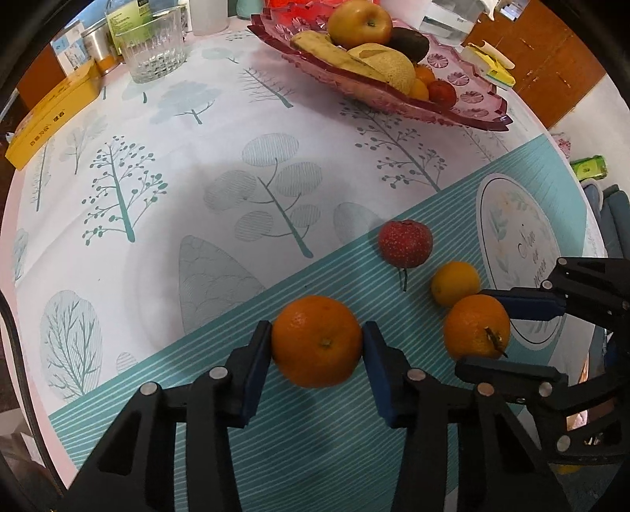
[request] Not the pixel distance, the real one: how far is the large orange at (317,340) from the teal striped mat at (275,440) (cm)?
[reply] 7.6 cm
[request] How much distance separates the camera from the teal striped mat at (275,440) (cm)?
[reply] 11.4 cm
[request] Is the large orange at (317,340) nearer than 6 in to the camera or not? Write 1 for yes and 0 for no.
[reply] 1
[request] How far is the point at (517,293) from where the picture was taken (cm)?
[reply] 10.0 cm
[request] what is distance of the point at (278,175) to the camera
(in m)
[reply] 0.159 m
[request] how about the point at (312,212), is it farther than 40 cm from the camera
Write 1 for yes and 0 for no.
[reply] 0
